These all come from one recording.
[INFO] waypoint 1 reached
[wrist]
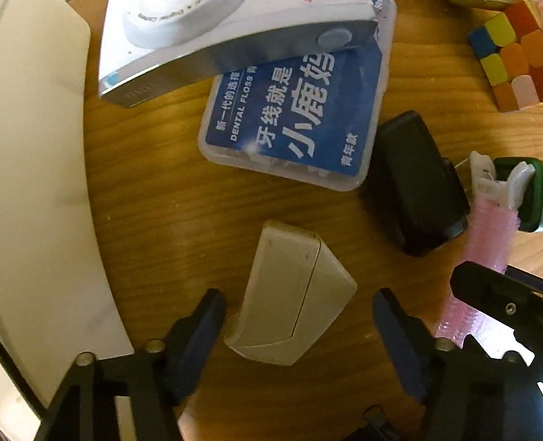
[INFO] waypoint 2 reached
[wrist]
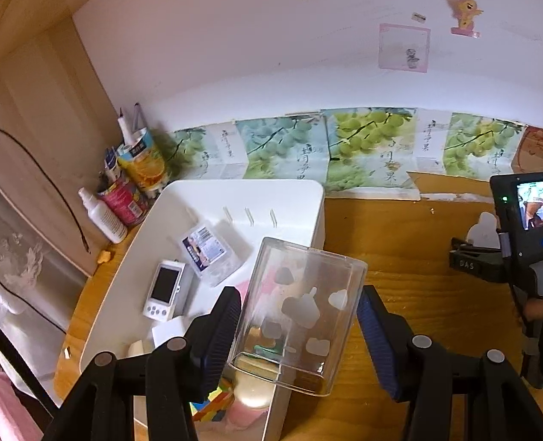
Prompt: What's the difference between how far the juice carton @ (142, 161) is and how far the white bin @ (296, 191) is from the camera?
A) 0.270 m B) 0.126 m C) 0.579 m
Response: B)

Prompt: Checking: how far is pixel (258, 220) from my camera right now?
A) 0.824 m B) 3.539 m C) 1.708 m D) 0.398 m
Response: D)

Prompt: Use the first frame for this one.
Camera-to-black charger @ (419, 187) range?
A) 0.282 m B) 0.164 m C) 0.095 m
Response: C)

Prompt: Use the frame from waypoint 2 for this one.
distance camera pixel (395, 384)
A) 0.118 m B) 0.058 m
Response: B)

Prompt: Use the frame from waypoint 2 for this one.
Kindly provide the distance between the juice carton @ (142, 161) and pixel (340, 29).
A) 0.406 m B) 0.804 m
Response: A)

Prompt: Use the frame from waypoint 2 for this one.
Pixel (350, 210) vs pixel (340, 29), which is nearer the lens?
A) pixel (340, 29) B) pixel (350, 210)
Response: A)

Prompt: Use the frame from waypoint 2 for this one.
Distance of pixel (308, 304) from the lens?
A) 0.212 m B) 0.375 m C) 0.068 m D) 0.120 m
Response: D)

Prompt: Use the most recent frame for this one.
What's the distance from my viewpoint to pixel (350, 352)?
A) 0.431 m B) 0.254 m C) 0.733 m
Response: B)

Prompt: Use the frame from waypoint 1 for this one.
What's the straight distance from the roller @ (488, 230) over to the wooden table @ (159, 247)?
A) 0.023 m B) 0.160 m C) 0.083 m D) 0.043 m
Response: B)

